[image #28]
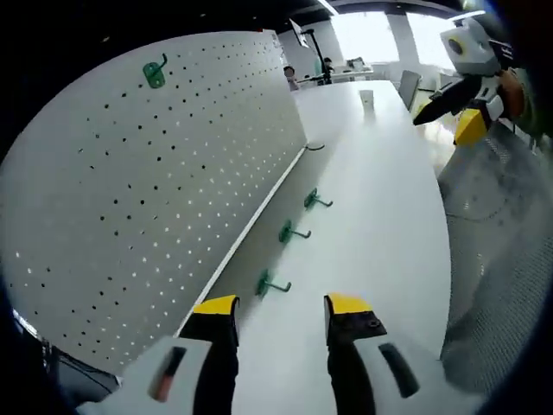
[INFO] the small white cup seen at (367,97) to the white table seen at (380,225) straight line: 0.688 m.
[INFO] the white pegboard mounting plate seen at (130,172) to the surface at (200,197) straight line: 0.113 m.
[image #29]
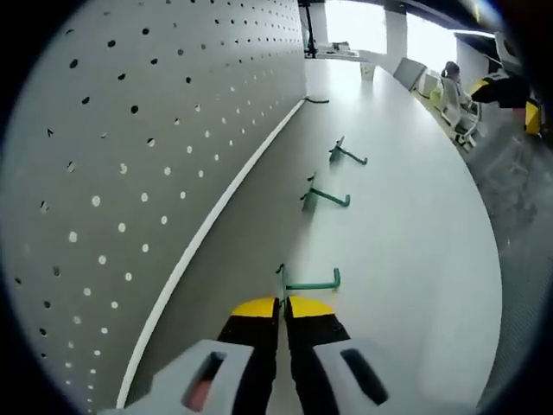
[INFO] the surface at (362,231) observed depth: 0.148 m.
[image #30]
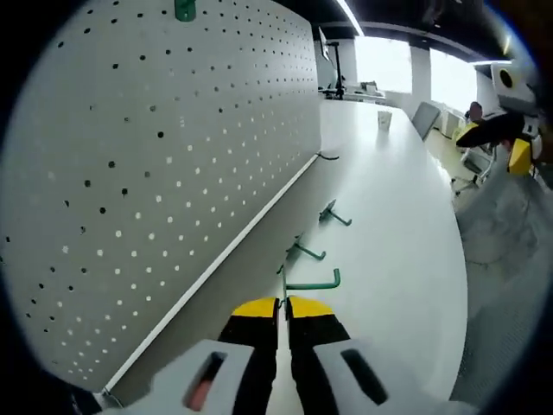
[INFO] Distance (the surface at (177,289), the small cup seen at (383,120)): 0.876 m.
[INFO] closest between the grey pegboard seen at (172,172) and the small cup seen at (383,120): The grey pegboard.
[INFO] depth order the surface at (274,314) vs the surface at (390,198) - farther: The surface at (390,198).
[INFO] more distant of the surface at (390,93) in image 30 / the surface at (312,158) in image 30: The surface at (390,93) in image 30.
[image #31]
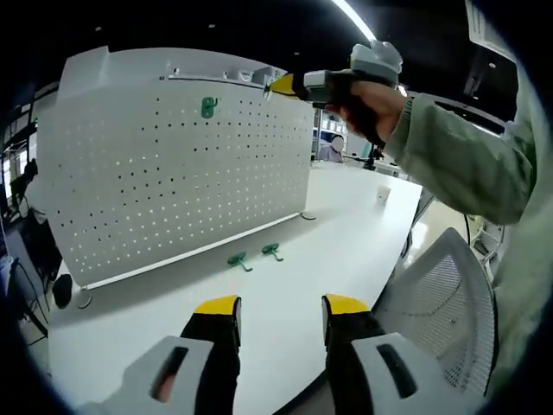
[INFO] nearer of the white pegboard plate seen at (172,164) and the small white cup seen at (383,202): The white pegboard plate.
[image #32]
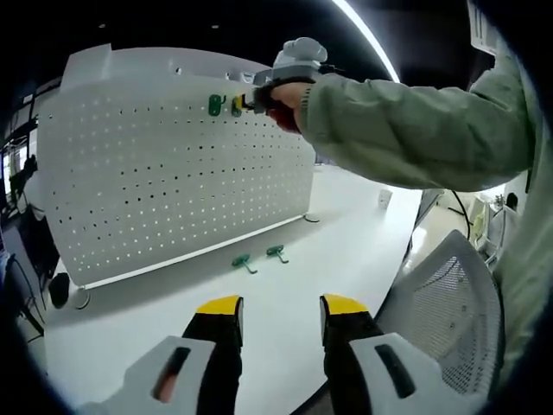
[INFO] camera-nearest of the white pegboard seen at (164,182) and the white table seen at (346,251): The white pegboard.
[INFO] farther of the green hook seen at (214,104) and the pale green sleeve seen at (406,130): The green hook.
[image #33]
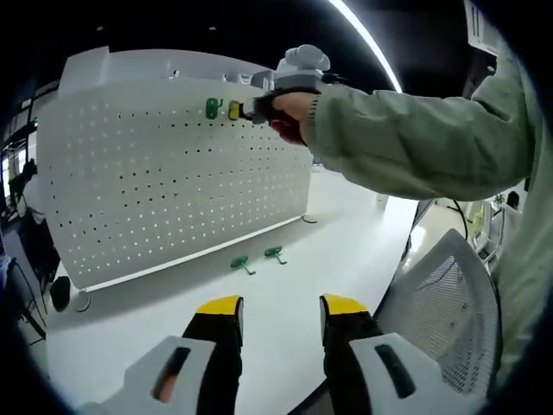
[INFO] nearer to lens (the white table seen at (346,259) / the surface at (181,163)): The surface at (181,163).
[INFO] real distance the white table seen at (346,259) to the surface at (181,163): 0.413 m.
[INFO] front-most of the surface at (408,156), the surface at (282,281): The surface at (408,156).
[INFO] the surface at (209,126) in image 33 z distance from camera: 0.307 m.
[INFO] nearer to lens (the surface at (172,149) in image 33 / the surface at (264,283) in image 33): The surface at (172,149) in image 33.
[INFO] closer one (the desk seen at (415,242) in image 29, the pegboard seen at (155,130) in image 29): The pegboard.
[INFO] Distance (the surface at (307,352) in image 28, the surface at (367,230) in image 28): 0.192 m.
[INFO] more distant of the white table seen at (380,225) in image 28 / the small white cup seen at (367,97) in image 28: The small white cup.
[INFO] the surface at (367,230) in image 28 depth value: 0.257 m.
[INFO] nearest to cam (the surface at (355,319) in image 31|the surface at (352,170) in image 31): The surface at (355,319) in image 31.
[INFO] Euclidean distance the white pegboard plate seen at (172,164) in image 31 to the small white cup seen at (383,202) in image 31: 0.853 m.
